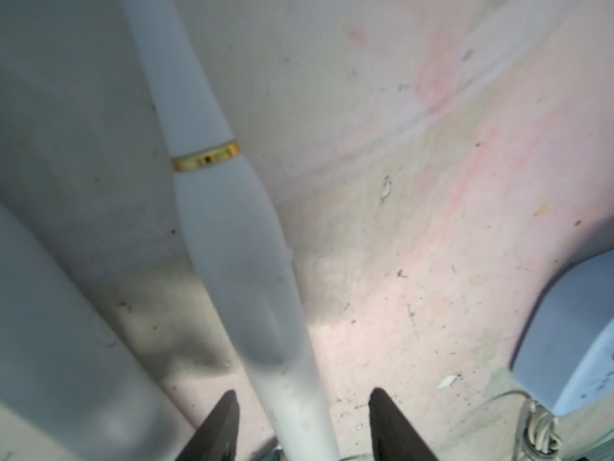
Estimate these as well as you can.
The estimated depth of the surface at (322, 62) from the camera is 6 cm.
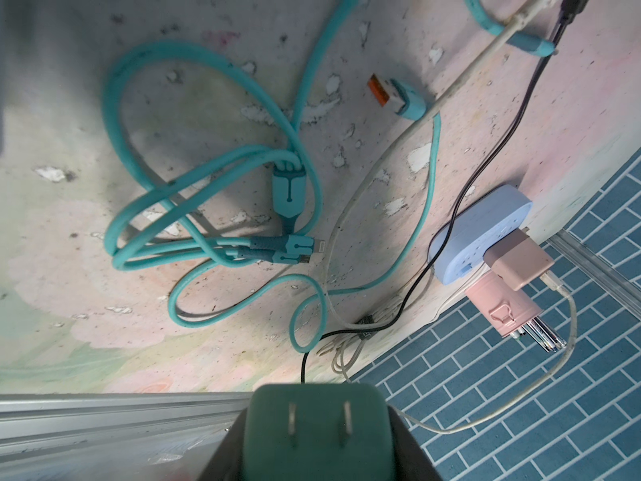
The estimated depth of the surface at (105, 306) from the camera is 12 cm.
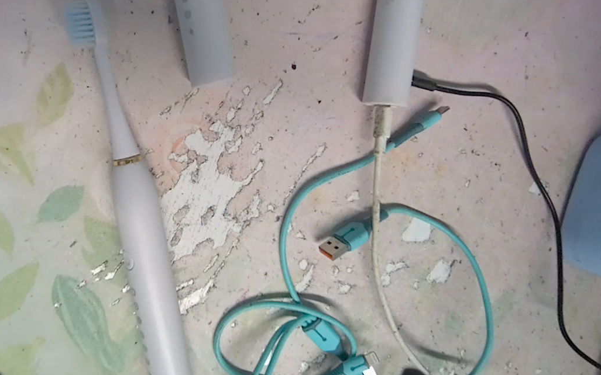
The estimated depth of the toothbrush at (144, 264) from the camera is 19 cm.
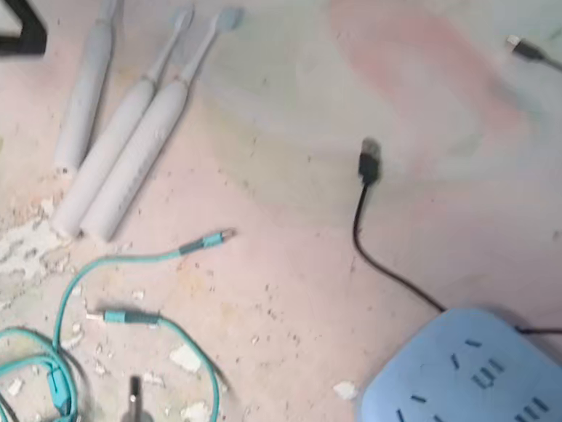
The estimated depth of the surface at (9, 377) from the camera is 31 cm.
